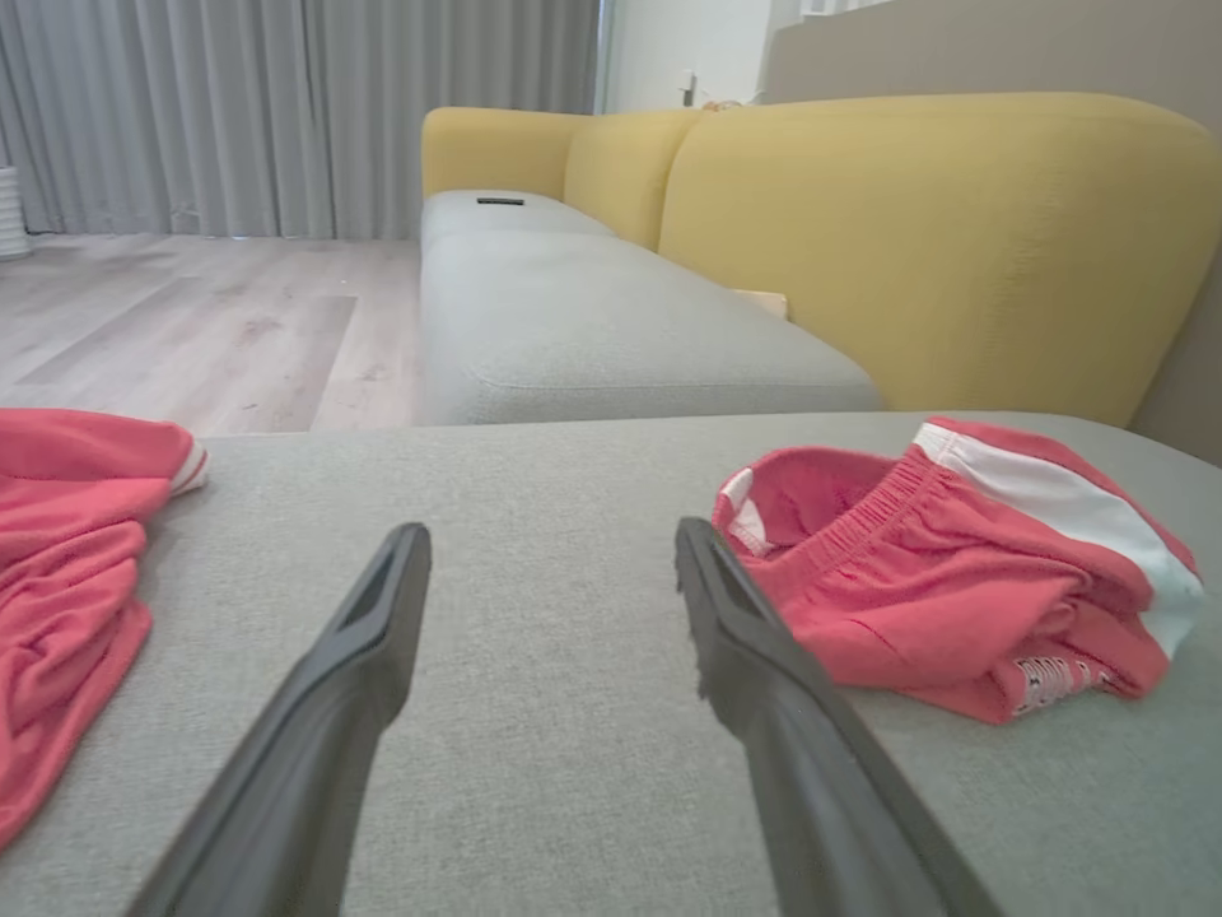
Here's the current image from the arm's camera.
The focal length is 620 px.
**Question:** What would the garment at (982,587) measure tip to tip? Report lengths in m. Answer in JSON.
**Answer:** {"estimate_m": 0.231}

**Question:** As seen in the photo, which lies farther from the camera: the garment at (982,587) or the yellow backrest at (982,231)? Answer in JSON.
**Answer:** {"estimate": "yellow backrest"}

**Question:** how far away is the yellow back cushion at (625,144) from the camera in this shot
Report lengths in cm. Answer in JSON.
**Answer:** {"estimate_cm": 191.4}

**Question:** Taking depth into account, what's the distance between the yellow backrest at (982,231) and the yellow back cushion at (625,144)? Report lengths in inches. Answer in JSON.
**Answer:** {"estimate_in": 57.4}

